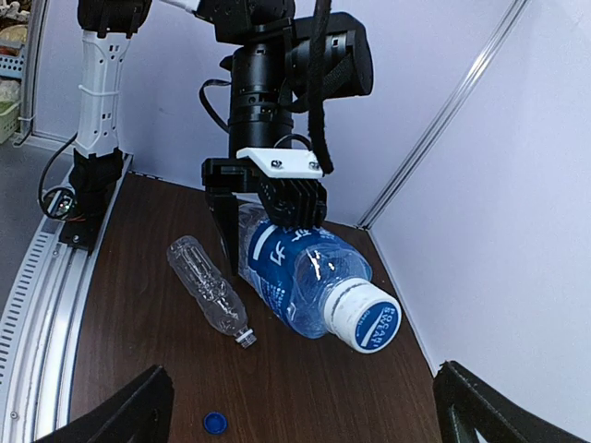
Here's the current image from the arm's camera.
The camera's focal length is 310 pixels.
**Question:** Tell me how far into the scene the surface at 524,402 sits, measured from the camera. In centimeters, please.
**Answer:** 43.2 centimeters from the camera.

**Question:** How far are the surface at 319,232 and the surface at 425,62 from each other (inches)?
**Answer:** Close to 27.4 inches.

